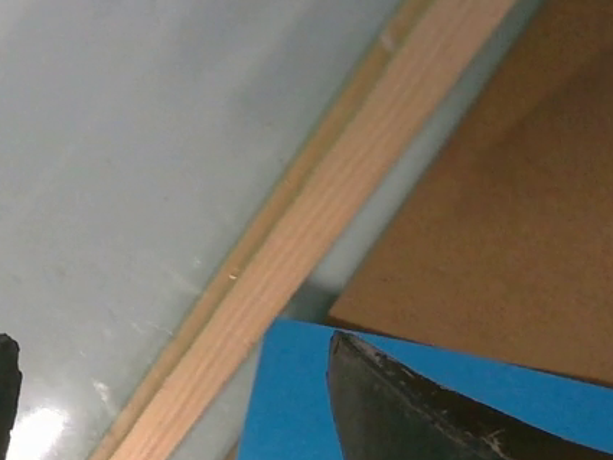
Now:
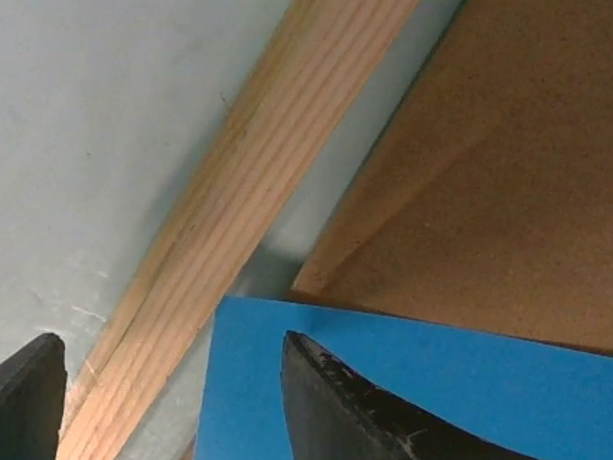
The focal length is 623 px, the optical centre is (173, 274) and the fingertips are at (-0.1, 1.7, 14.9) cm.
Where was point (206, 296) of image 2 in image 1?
[260, 317]
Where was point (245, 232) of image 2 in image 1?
[295, 267]
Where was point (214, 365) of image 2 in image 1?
[260, 377]
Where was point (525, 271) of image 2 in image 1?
[520, 309]
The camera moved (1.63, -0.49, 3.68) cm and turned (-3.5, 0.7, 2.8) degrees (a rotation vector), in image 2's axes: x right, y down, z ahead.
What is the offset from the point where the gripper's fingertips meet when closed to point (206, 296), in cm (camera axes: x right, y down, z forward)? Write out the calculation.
Same point in image 1: (260, 317)
Lens distortion: small
With the camera's turn undone = (260, 317) rotated by (3.5, -0.7, -2.8) degrees = (253, 275)
Parallax in x = 253 − 206 = 47 px
Pixels from centre = 253 − 173 = 80 px
Depth = (focal length × move right − pixels from centre × move ahead) / parallax = (623 × 1.63 − 80 × 3.68) / 47 = (1015.49 − 294.4) / 47 = 721.09 / 47 = 15.3 cm
Right of the camera = (x − centre x) × depth / focal length = (206 − 173) × 15.3 / 623 = 0.8 cm
Down from the camera = (y − centre y) × depth / focal length = (296 − 274) × 15.3 / 623 = 0.5 cm
Offset = (right, down, depth) − fingertips = (0.8, 0.5, 15.3) − (-0.1, 1.7, 14.9) = (0.9, -1.2, 0.4) cm
Would the fingertips close on that exact spot? maybe
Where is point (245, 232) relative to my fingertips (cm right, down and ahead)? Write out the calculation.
Same point in image 1: (295, 267)
Lens distortion: small
With the camera's turn undone = (295, 267) rotated by (3.5, -0.7, -2.8) degrees = (286, 223)
Parallax in x = 286 − 245 = 41 px
Pixels from centre = 286 − 173 = 113 px
Depth = (focal length × move right − pixels from centre × move ahead) / parallax = (623 × 1.63 − 113 × 3.68) / 41 = (1015.49 − 415.84) / 41 = 599.65 / 41 = 14.6 cm
Right of the camera = (x − centre x) × depth / focal length = (245 − 173) × 14.6 / 623 = 1.7 cm
Down from the camera = (y − centre y) × depth / focal length = (232 − 274) × 14.6 / 623 = -1.0 cm
Offset = (right, down, depth) − fingertips = (1.7, -1.0, 14.6) − (-0.1, 1.7, 14.9) = (1.8, -2.7, -0.3) cm
Would the fingertips close on that exact spot? no
